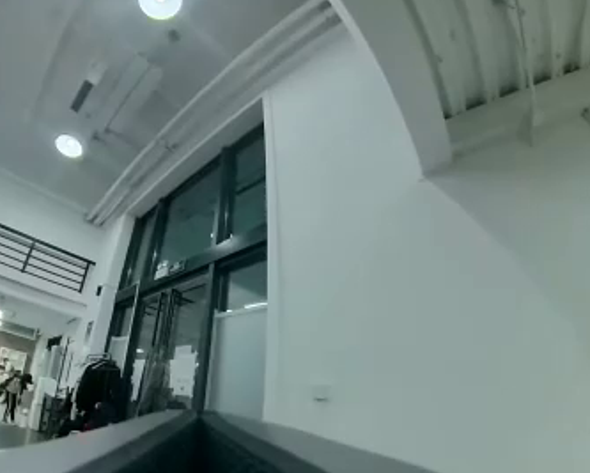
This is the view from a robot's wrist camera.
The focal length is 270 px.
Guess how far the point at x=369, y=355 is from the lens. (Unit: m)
approximately 1.33 m
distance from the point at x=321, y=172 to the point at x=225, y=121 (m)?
approximately 2.20 m
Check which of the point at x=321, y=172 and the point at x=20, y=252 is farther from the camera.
the point at x=20, y=252
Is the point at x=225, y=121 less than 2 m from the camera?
no
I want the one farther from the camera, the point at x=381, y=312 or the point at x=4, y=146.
the point at x=4, y=146
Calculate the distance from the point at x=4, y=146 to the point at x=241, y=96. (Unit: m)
approximately 4.94 m
